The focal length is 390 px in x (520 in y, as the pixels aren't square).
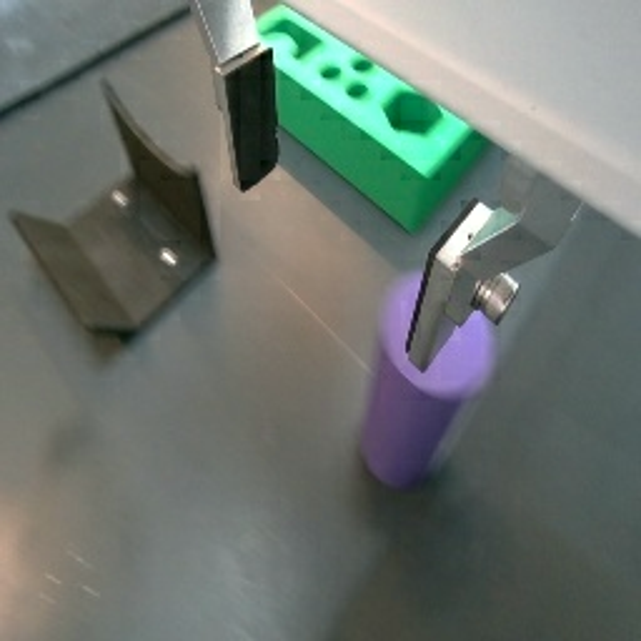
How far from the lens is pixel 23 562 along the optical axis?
0.231 m

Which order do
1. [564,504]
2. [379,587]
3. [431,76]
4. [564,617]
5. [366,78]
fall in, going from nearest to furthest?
[431,76]
[564,617]
[564,504]
[379,587]
[366,78]

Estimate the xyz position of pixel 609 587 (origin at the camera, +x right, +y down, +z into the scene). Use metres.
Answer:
(0.112, 0.076, 0.147)

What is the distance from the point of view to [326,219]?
13.74 inches

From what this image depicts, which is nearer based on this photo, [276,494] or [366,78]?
[276,494]

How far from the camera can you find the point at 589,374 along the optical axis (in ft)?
0.721

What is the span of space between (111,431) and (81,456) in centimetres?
2.1

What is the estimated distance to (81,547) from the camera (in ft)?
0.768

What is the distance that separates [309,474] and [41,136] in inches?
15.19

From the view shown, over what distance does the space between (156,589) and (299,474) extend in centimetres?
9.6

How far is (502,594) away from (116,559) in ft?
0.689

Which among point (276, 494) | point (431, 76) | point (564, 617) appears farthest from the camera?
point (276, 494)

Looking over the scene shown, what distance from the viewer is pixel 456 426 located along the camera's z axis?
25.7 centimetres

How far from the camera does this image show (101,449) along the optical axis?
26.0 cm

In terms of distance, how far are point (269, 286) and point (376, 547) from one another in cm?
16.6

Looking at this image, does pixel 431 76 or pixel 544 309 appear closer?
pixel 431 76

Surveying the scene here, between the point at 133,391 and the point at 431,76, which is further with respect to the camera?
the point at 133,391

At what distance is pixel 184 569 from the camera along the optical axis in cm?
22.9

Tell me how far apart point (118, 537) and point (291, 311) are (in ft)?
0.531

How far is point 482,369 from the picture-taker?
17.0 centimetres

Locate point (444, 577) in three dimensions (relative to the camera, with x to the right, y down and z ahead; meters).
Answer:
(0.064, 0.094, 0.190)

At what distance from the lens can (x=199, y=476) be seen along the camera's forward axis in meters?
0.252

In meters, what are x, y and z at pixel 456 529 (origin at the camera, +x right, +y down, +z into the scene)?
(0.076, 0.083, 0.204)
